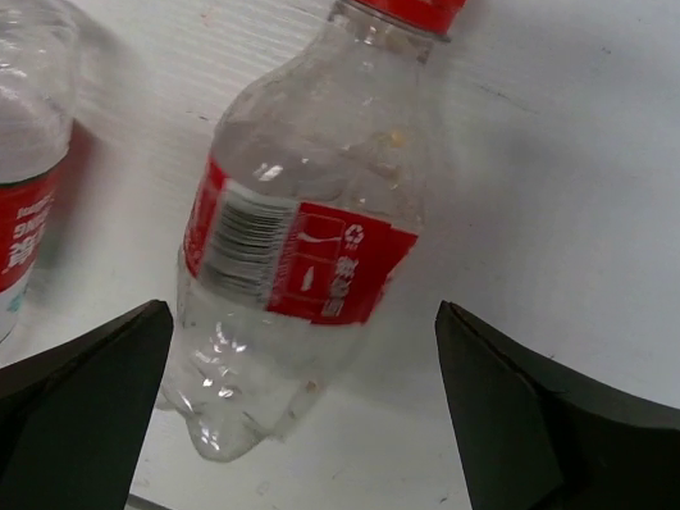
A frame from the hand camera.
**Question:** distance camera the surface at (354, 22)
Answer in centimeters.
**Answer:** 11.8 centimetres

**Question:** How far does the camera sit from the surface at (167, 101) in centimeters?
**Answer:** 16.2 centimetres

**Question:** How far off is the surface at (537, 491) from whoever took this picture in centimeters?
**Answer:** 8.2 centimetres

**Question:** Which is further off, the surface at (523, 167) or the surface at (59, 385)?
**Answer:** the surface at (523, 167)

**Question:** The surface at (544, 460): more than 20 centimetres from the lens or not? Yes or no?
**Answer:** no

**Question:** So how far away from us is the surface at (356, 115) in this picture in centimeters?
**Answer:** 12.4 centimetres

